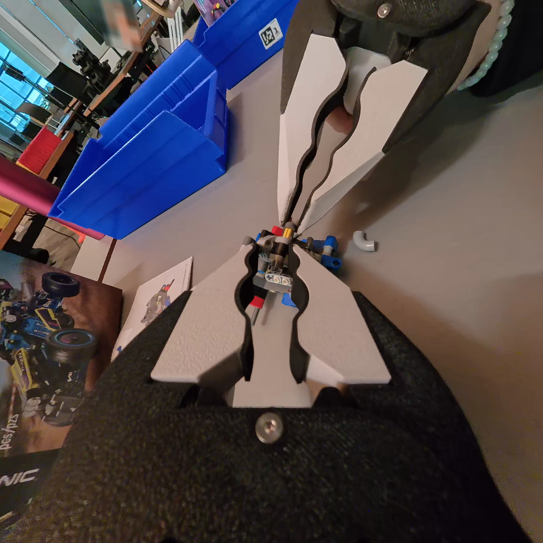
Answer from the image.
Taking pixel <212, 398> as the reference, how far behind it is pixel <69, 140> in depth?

155.0 cm.

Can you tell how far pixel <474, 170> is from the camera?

15.6 cm.

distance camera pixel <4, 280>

23.0 cm.

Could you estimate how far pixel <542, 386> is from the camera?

10.3 cm.

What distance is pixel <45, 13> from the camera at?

409.6 cm.

